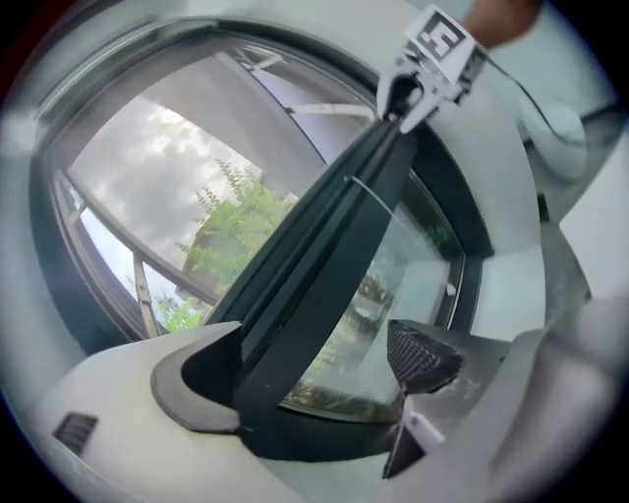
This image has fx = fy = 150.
How much farther pixel x=303, y=147 is than pixel x=376, y=199 from the camera: 26.8 cm.
In this photo, of the bar at x=324, y=247 and pixel x=445, y=171, the one closer to the camera is the bar at x=324, y=247.
The distance between the lens and pixel x=438, y=253 is 58.3 cm.
As for pixel x=425, y=136 and pixel x=321, y=252, the farther away is pixel x=425, y=136.
The camera's distance to pixel x=361, y=171 comes out to 20.5 cm.
